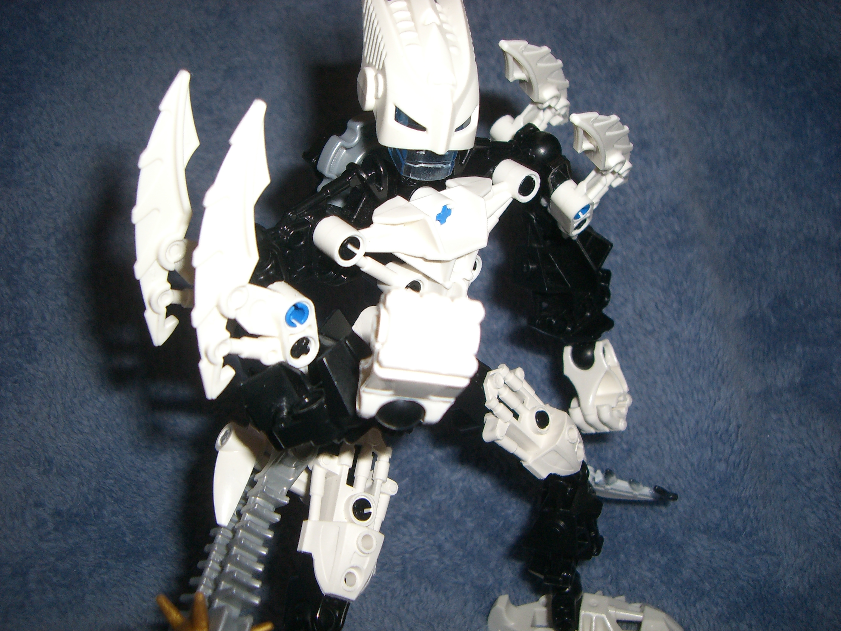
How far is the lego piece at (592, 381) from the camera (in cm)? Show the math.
Edges: (599, 340), (599, 432)
Real size ~ 3.6 cm
Size in the image = 432 - 340 = 92 px
Focal length ~ 920 px
Distance = focal length * real size / size in the image = 920 * 3.6 / 92 = 36.0 cm
